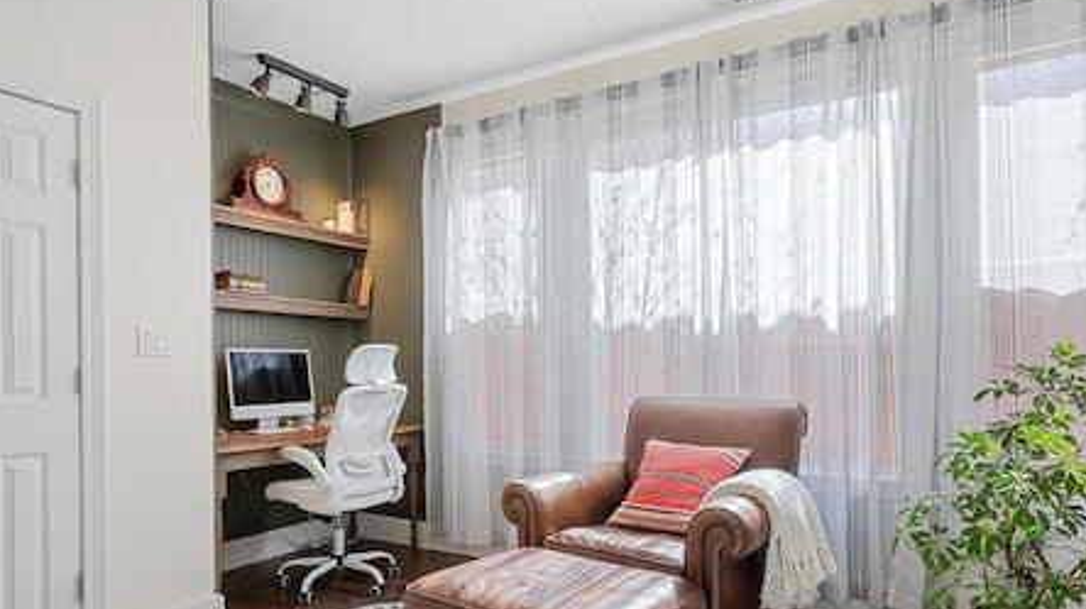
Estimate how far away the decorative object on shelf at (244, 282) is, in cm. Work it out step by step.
Edge pixels: (214, 280), (267, 284)
Physical size ~ 28.2 cm
Size in the image = sqrt((267 - 214)**2 + (284 - 280)**2) = 53 px
Focal length ~ 750 px
Depth = focal length * physical size / size in the image = 750 * 28.2 / 53 = 399.1 cm
